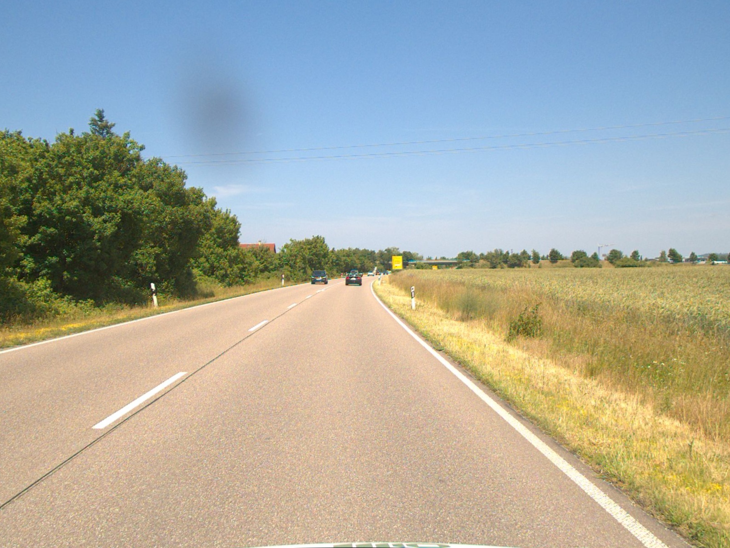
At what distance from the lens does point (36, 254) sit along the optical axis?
98.4ft

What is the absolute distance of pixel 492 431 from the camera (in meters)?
7.32

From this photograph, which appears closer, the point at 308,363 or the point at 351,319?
the point at 308,363

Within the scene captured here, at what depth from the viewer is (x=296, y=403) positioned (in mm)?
8685

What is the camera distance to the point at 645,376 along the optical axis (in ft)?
37.1

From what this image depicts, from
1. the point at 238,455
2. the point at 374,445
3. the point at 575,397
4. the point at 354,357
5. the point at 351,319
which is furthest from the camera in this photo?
the point at 351,319

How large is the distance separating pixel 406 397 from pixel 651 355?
238 inches

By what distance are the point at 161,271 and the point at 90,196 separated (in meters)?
10.6

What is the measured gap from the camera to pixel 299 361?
12.7 m

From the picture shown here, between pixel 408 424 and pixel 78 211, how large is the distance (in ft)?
75.8

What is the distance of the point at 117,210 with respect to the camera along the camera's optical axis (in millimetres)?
29272

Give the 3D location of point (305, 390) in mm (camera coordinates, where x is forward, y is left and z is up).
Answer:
(9655, 786, -1452)

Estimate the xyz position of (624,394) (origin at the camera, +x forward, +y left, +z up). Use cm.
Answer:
(1057, -370, -164)

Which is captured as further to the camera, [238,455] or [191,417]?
[191,417]

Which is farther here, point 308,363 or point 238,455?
point 308,363

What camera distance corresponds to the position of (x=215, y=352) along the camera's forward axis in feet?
46.1

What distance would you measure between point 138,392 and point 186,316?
1625 cm

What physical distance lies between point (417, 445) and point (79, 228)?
25288 millimetres

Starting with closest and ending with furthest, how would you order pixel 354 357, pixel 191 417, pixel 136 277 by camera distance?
pixel 191 417, pixel 354 357, pixel 136 277

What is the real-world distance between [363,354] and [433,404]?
5.29 meters

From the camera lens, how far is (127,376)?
35.4ft

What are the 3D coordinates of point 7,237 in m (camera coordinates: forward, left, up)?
(21.42, 10.47, 1.02)

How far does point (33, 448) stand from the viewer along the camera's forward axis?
6.39m
